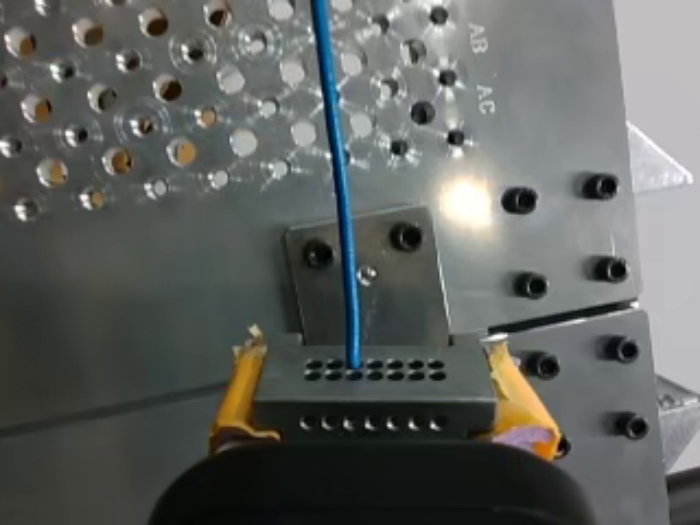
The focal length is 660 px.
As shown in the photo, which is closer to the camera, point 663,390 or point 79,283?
point 79,283

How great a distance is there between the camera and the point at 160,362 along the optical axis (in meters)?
0.220

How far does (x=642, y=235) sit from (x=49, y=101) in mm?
216

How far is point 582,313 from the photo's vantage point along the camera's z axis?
0.239 meters

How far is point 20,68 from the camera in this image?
0.205 m

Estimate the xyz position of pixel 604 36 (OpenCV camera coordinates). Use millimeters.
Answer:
(87, -78, 228)

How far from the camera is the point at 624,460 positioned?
245 millimetres

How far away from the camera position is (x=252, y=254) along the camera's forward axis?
8.66 inches

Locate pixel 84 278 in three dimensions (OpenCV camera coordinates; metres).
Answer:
(-0.085, 0.005, 0.214)

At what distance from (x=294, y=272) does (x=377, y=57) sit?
0.248ft

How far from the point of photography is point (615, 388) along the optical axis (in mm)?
241

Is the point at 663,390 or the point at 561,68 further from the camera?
the point at 663,390

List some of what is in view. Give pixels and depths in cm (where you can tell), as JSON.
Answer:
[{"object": "small screwed plate", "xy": [410, 281], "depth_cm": 22.1}, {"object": "thin blue cable", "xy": [337, 165]}, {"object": "grey perforated connector", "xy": [377, 405]}]

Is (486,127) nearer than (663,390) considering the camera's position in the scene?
Yes

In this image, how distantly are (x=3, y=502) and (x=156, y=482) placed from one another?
49 millimetres

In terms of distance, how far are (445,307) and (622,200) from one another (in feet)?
0.247

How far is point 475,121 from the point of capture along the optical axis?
0.225m

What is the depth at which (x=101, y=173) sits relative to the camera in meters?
0.211
